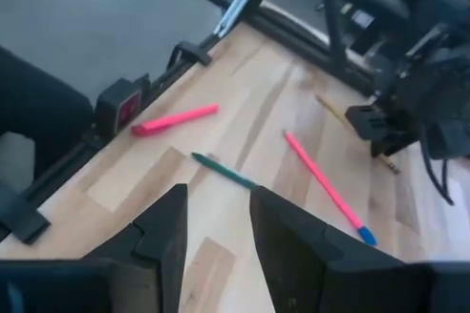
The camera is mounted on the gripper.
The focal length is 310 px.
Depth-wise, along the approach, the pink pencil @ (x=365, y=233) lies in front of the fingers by 22.5 cm.
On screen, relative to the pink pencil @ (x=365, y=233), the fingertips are higher.
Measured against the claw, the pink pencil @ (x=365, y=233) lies right.
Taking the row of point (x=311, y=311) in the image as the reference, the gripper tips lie above it.
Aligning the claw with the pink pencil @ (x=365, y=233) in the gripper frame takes 20.7 cm to the right and 18.4 cm down.
